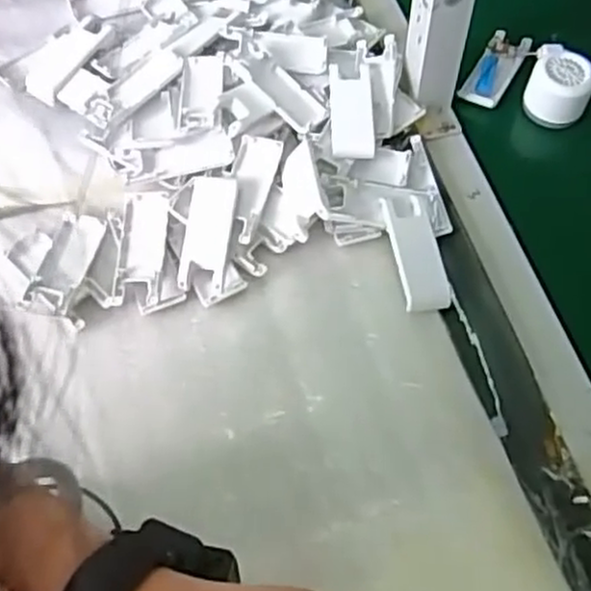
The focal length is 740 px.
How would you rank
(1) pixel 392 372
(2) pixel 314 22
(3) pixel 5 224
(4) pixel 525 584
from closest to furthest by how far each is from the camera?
(4) pixel 525 584 < (1) pixel 392 372 < (3) pixel 5 224 < (2) pixel 314 22

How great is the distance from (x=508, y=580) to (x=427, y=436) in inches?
4.23

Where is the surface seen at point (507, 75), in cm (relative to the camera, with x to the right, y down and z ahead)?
(21.6, -22.4, 72.6)

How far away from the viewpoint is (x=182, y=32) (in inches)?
27.83

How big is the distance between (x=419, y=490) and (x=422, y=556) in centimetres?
4.4

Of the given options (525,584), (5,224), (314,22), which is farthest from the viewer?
(314,22)

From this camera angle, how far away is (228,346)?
60.2cm

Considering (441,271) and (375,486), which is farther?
(441,271)

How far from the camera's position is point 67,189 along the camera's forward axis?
2.159 ft

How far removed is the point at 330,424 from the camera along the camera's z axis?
1.888 feet

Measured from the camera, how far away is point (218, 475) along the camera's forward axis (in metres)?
0.565

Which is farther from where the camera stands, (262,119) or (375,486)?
(262,119)

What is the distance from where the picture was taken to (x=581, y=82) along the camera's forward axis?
66.2cm

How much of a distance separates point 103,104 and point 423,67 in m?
0.295

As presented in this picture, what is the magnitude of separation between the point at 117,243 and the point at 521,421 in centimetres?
35.7

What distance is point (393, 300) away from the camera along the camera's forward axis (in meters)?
0.610

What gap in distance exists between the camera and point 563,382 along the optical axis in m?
0.589

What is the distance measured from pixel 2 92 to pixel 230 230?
29.0 centimetres

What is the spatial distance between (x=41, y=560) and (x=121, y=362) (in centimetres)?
27.4

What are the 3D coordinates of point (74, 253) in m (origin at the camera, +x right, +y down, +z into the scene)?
(-0.186, -0.037, 0.622)

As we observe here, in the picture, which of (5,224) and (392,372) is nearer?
(392,372)

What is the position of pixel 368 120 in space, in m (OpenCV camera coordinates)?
(0.066, -0.160, 0.657)

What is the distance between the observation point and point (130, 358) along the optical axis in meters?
0.598
